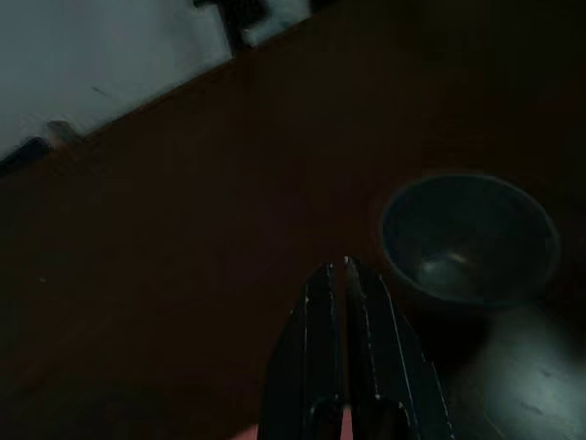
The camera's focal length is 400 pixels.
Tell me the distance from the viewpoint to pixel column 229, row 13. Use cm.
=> 100 cm
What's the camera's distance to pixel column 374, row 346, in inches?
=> 3 in
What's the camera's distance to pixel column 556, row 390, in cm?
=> 21 cm
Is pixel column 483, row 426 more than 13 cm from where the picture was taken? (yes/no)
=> Yes
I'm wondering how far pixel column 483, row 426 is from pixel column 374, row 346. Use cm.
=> 18 cm
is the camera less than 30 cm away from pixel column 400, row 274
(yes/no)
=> Yes
